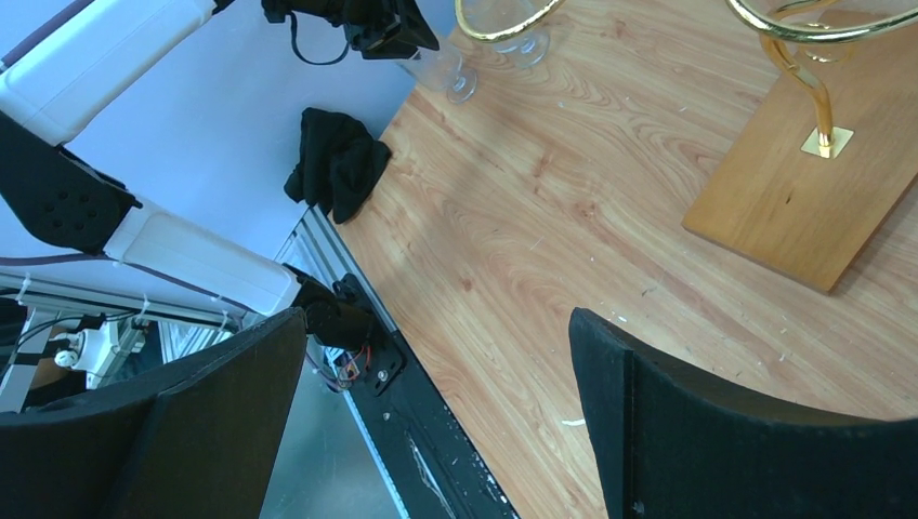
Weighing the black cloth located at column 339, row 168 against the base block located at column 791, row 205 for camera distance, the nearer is the base block.
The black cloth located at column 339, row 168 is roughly 137 mm across.
